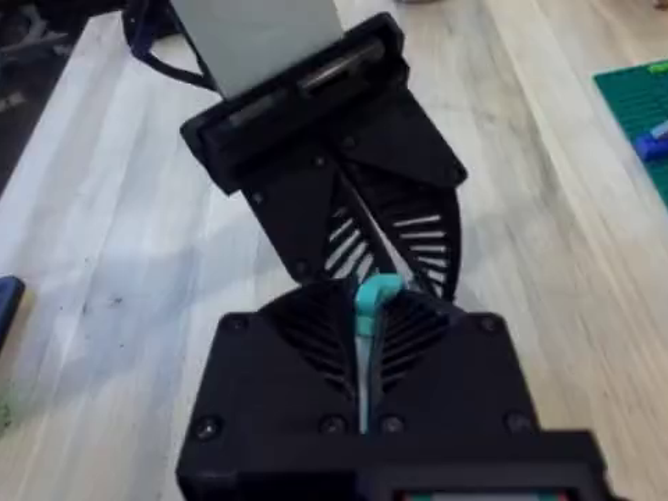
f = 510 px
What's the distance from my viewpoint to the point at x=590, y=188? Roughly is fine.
35 centimetres
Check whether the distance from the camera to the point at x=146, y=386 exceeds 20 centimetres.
yes
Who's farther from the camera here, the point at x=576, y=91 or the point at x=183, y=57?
the point at x=183, y=57
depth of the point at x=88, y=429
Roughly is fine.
34 centimetres
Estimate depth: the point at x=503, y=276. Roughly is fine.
33 centimetres
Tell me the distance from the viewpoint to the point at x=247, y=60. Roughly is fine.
21 centimetres
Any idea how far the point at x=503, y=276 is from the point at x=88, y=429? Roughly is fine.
28 centimetres
